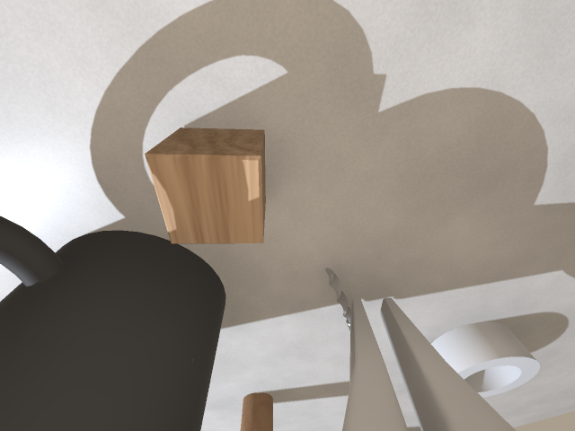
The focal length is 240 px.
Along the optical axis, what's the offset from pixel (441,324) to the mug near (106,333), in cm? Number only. -7.4
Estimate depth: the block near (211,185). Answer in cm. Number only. 5.5
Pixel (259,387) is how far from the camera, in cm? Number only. 16.7
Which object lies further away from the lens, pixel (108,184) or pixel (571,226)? pixel (571,226)
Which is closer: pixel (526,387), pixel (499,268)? pixel (499,268)
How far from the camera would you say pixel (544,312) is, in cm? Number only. 13.4
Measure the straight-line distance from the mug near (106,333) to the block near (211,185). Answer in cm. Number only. 4.7
